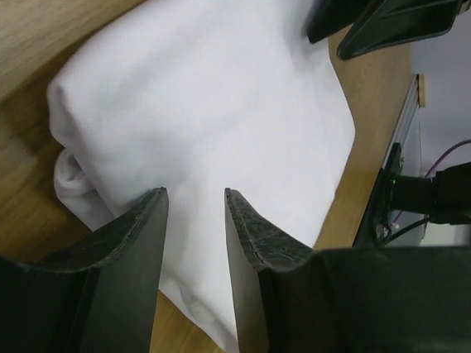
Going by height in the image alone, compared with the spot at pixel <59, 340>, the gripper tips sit higher.
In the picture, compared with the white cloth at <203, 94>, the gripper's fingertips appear lower.
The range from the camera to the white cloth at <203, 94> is 6.5 inches.
